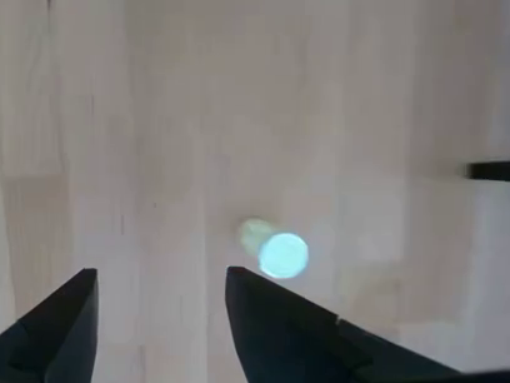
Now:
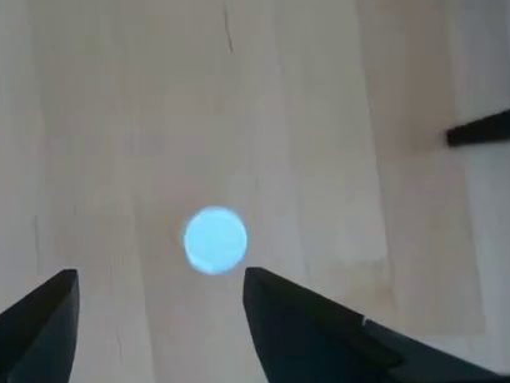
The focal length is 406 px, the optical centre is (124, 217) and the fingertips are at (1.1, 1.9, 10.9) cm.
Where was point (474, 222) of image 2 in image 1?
[475, 241]
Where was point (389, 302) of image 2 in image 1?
[395, 294]
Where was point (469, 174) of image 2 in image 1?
[480, 204]
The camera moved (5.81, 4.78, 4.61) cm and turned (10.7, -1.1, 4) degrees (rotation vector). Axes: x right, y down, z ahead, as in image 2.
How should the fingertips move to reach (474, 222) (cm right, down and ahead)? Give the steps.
Same point in image 1: (475, 241)
Lens distortion: small
Corrected for the turn = (475, 241) rotated by (-10.7, 1.1, -4) degrees = (501, 294)
Shift in y = 294 − 222 = 72 px
Pixels from centre = 294 − 217 = 77 px
Depth = (focal length × move down − pixels from centre × move ahead) / shift = (406 × 4.78 − 77 × 4.61) / 72 = (1940.68 − 354.97) / 72 = 1585.71 / 72 = 22.0 cm
Right of the camera ≈ 19.3 cm
Down from the camera ≈ 0.3 cm
Offset = (right, down, depth) − fingertips = (19.3, 0.3, 22.0) − (1.1, 1.9, 10.9) = (18.2, -1.6, 11.1) cm
Between the fingers? no
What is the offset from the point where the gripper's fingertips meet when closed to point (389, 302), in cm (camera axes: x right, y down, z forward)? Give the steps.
Same point in image 1: (395, 294)
Lens distortion: small
Corrected for the turn = (395, 294) rotated by (-10.7, 1.1, -4) degrees = (429, 357)
Shift in y = 357 − 302 = 55 px
Pixels from centre = 357 − 217 = 140 px
Depth = (focal length × move down − pixels from centre × move ahead) / shift = (406 × 4.78 − 140 × 4.61) / 55 = (1940.68 − 645.4) / 55 = 1295.28 / 55 = 23.6 cm
Right of the camera ≈ 15.6 cm
Down from the camera ≈ 5.0 cm
Offset = (right, down, depth) − fingertips = (15.6, 5.0, 23.6) − (1.1, 1.9, 10.9) = (14.5, 3.1, 12.7) cm
Between the fingers? no
